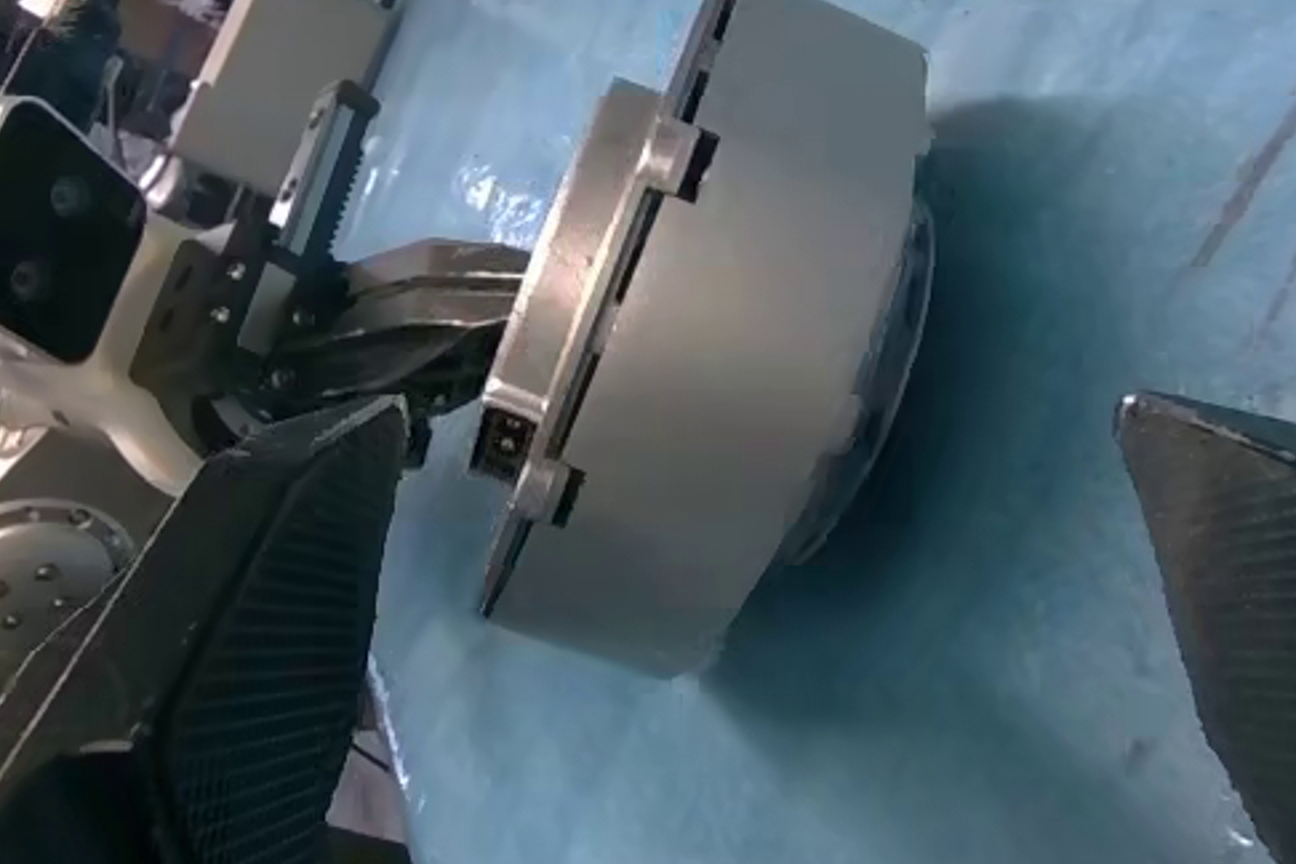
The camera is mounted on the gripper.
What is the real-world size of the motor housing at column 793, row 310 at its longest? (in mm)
Maybe 87 mm.

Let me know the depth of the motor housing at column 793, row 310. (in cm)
The motor housing at column 793, row 310 sits about 11.7 cm away.

